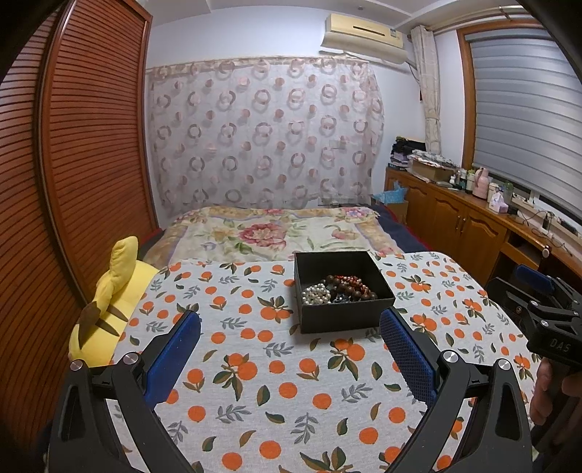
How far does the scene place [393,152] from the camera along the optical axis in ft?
6.769

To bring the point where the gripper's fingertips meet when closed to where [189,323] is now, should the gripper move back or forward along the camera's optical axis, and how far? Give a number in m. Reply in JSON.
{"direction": "back", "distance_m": 0.035}

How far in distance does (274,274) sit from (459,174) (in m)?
1.955

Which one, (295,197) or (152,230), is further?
(295,197)

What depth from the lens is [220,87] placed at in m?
1.592

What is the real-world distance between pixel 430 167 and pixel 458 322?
1.696 meters

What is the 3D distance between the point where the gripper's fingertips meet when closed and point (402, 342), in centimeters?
6.9

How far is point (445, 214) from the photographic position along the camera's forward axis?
4.603 ft

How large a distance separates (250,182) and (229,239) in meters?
1.107

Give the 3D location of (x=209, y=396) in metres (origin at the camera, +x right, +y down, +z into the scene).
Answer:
(-0.092, 0.169, 0.202)

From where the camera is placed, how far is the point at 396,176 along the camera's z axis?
2011 mm

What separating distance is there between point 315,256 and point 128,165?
106.2cm

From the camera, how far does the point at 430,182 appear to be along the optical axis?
5.043 ft

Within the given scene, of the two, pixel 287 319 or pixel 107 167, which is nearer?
pixel 287 319

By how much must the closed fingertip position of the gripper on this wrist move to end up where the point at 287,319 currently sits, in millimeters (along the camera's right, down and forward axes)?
(-4, 71, 187)

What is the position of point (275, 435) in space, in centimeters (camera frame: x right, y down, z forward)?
(-1.5, 18.9, 16.7)

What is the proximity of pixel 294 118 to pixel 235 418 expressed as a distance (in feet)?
7.101

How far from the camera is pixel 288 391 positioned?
21.6 cm

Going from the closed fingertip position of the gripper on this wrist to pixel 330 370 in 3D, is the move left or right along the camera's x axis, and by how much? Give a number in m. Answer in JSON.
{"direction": "right", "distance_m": 0.048}

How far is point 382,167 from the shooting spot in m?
2.200

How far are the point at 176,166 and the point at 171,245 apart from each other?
129.7cm

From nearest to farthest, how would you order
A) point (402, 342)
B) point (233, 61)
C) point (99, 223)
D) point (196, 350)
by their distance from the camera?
point (402, 342)
point (196, 350)
point (99, 223)
point (233, 61)

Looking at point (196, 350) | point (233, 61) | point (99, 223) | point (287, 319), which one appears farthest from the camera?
point (233, 61)

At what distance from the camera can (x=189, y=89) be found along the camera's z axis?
5.042ft

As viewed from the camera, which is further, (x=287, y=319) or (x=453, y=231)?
(x=453, y=231)

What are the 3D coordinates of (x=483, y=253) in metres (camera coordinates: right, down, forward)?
(1.254, 0.038, 1.053)

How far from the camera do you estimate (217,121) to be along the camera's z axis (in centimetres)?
174.6
